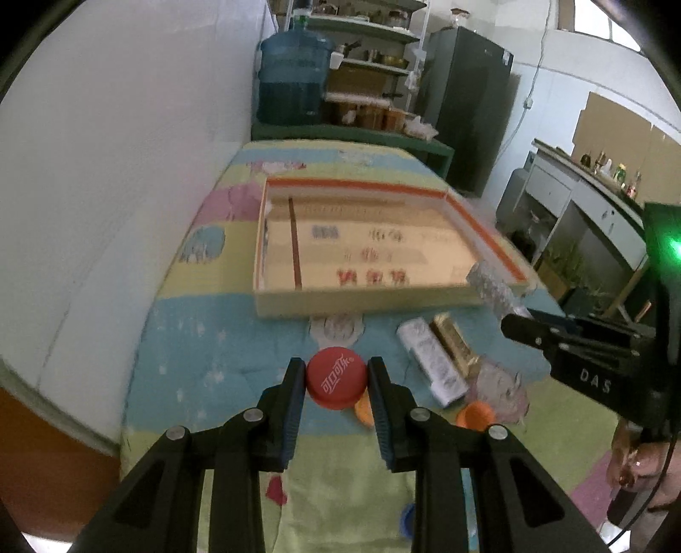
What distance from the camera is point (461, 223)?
0.369m

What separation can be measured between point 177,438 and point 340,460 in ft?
0.364

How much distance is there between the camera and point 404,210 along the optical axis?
1.235 feet

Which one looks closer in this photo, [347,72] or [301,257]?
[301,257]

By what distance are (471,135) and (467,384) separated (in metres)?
2.251

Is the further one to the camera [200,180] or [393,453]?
[200,180]

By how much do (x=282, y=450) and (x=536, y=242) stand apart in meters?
1.697

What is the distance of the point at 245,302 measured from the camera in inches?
8.58

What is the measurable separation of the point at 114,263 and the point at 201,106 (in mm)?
290

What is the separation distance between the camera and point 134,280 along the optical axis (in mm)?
174

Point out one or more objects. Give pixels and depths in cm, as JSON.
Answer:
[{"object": "cartoon-print quilt", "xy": [204, 374], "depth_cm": 16.6}]

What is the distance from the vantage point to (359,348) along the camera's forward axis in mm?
201

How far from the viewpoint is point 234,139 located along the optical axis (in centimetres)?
51.2

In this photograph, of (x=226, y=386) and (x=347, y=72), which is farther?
(x=347, y=72)

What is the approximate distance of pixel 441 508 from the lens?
40 millimetres

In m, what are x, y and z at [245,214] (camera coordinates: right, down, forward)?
(-0.122, -0.110, 0.320)

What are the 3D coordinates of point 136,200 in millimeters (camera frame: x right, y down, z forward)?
(-175, -84, 166)

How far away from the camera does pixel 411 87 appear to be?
4.698ft
